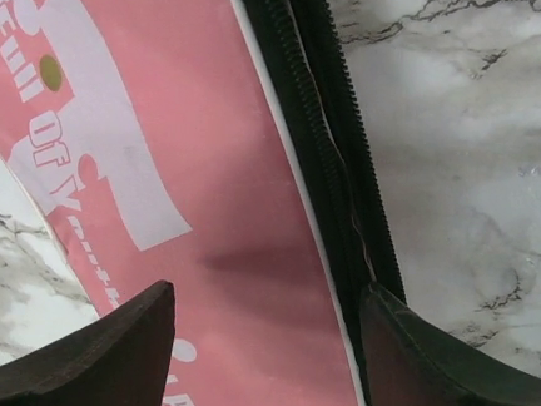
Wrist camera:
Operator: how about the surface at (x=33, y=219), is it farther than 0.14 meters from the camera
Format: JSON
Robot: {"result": true}
